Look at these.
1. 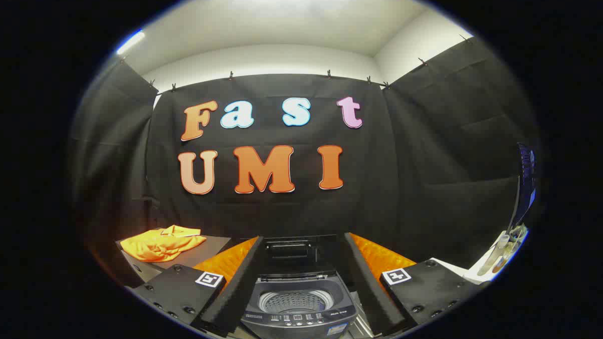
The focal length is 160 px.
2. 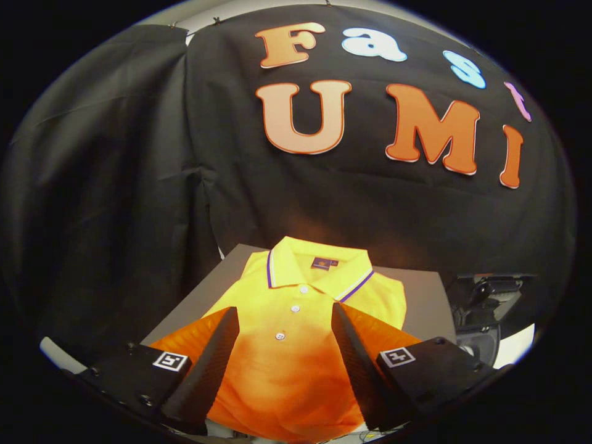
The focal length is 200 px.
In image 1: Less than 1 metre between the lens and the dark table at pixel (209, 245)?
Yep

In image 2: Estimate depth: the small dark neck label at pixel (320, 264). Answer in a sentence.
The distance from the camera to the small dark neck label at pixel (320, 264) is 0.346 metres.

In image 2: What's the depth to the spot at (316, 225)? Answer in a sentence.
Seen from the camera, the spot at (316, 225) lies at a depth of 0.762 metres.

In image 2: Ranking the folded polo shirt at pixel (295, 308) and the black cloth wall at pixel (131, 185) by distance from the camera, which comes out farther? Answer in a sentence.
Looking at the folded polo shirt at pixel (295, 308) and the black cloth wall at pixel (131, 185), the one further back is the black cloth wall.

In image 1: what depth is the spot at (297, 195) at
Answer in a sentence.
The depth of the spot at (297, 195) is 0.992 metres.

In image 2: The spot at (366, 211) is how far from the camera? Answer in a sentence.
Looking through the camera, the spot at (366, 211) is about 0.678 metres away.

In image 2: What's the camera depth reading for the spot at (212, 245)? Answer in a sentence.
The spot at (212, 245) is at a depth of 0.868 metres.

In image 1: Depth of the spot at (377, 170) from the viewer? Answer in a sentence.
The estimated depth of the spot at (377, 170) from the camera is 1.092 metres.

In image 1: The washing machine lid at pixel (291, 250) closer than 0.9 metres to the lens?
Yep

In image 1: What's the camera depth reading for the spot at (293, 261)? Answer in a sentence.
The spot at (293, 261) has a depth from the camera of 0.550 metres.

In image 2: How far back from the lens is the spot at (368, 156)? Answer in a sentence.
From the lens, the spot at (368, 156) is about 0.583 metres away.

